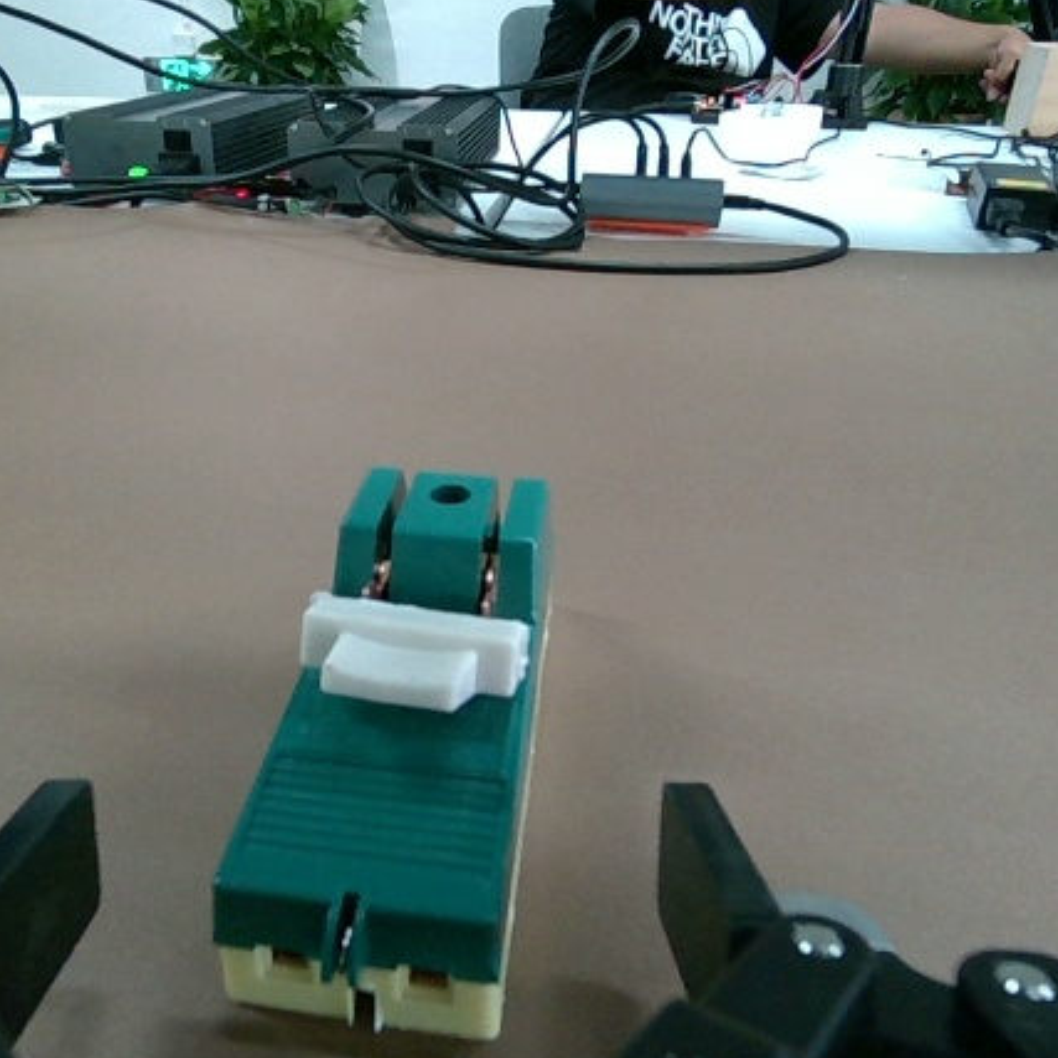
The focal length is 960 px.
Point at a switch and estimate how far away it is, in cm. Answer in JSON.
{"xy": [390, 774], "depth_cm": 15.8}
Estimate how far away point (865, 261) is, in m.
0.552
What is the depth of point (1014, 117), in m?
1.067
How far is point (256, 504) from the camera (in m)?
0.297
